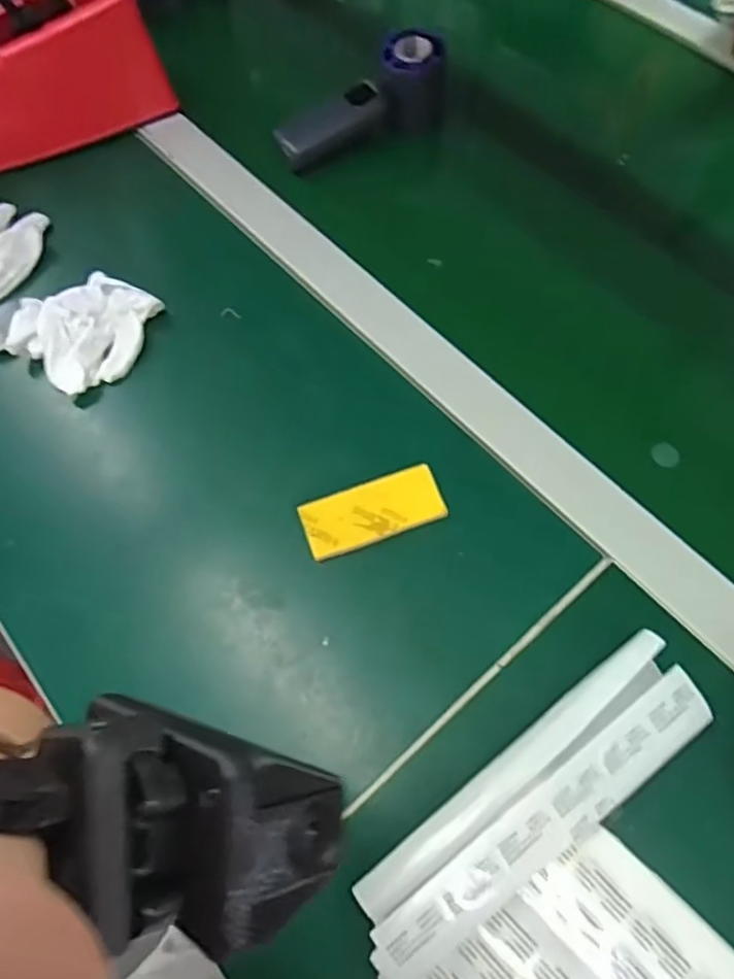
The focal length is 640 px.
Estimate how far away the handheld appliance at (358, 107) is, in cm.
53.6
